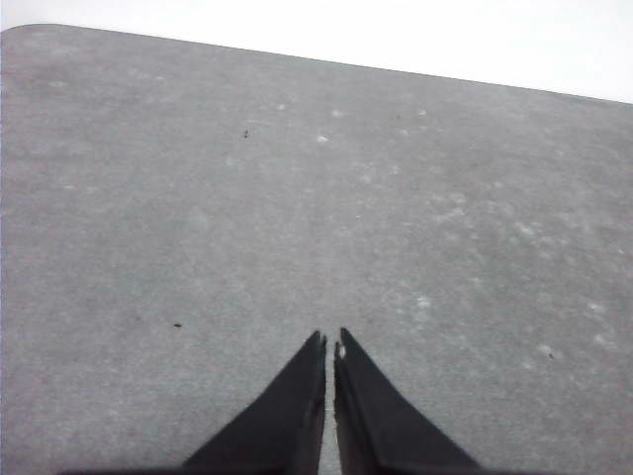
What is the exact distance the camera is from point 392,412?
8.3cm

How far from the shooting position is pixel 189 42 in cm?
66.5

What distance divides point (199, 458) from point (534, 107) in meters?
0.69

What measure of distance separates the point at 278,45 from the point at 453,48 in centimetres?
26.2

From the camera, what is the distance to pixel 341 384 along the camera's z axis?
0.320ft

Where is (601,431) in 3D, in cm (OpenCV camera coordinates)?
(14.4, 10.3, 23.7)

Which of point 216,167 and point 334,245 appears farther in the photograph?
point 216,167

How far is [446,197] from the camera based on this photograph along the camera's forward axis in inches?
16.15

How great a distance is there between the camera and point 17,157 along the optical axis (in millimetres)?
360

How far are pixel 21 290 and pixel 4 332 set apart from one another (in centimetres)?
3.1

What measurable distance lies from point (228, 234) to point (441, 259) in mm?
158

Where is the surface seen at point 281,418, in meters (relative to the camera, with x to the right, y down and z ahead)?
(-0.009, 0.033, 0.081)

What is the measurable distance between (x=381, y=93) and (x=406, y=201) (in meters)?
0.27

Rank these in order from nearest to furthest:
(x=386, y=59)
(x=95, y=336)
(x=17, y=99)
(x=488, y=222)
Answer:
(x=95, y=336), (x=488, y=222), (x=17, y=99), (x=386, y=59)

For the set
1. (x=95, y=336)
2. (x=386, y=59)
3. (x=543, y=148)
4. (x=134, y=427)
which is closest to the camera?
(x=134, y=427)

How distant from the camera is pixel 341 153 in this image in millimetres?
449

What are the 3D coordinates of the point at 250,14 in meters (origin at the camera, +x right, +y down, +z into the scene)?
(-0.112, -0.317, 0.643)

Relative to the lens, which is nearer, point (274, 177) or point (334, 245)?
point (334, 245)

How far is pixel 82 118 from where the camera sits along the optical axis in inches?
16.85

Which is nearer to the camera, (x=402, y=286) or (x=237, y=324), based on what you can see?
(x=237, y=324)

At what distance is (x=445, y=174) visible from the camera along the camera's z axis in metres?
0.45

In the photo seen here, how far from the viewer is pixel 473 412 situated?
236mm

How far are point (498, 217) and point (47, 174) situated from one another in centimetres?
36.9
